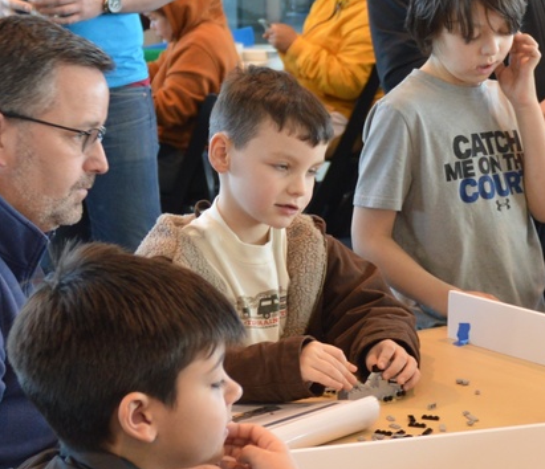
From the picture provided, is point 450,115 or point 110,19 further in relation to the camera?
point 110,19

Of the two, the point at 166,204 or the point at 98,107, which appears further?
the point at 166,204

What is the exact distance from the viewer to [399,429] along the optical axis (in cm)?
188

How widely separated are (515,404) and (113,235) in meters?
1.75

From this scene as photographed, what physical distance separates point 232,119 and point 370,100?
2.70m

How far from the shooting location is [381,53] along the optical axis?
2.91 metres

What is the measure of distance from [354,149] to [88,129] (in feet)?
10.1

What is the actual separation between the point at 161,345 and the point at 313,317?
0.91 m

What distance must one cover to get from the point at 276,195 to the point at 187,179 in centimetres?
273

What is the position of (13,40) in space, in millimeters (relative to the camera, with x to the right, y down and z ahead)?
(-331, -248, 1833)

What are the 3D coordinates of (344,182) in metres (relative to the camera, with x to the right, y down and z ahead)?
(0.25, -0.18, 4.95)

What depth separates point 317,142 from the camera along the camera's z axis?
2208 millimetres

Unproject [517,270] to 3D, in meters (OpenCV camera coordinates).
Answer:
(0.44, 0.06, 2.55)

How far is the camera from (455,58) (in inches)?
98.1

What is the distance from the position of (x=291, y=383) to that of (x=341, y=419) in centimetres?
13

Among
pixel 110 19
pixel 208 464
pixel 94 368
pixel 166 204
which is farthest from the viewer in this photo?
pixel 166 204

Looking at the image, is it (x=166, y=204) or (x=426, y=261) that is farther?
(x=166, y=204)

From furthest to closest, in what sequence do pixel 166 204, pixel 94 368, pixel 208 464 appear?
pixel 166 204 > pixel 208 464 > pixel 94 368

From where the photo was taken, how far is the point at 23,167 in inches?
70.5

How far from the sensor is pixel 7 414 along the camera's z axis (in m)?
1.65

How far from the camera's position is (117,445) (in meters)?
1.34

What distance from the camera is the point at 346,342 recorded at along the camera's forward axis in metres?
2.14

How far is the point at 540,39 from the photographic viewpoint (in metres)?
2.85
